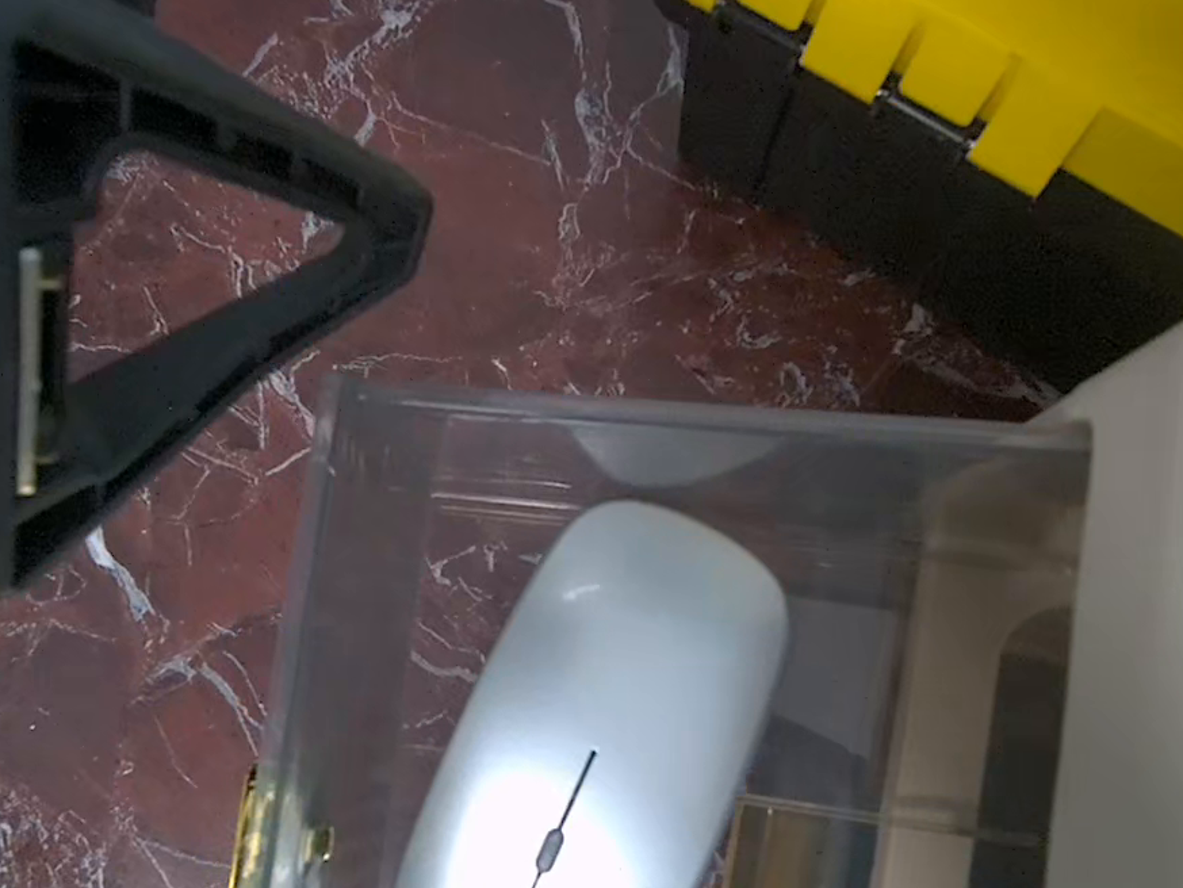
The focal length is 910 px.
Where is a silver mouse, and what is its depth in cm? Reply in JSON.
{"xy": [597, 784], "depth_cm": 18.2}
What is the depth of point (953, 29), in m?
0.242
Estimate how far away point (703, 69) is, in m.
0.335
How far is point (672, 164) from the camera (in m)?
0.410
